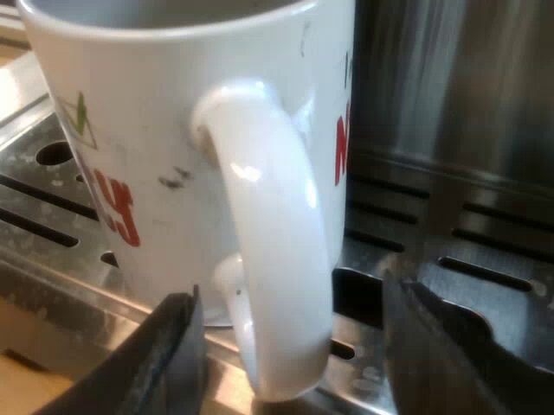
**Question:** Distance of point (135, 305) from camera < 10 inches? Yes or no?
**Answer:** yes

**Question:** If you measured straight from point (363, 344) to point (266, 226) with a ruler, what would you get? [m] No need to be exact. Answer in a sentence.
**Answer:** The Euclidean distance from point (363, 344) to point (266, 226) measures 0.08 meters.

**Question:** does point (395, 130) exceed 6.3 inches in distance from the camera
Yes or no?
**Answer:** yes

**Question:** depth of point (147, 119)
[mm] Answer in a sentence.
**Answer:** From the viewpoint of this photo, point (147, 119) is 118 millimeters away.

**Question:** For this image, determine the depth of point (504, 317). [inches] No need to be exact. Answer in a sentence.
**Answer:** In this image, the depth of point (504, 317) is roughly 6 inches.

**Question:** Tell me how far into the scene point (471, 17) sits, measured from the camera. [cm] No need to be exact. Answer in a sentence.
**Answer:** Point (471, 17) has a depth from the camera of 18 centimeters.

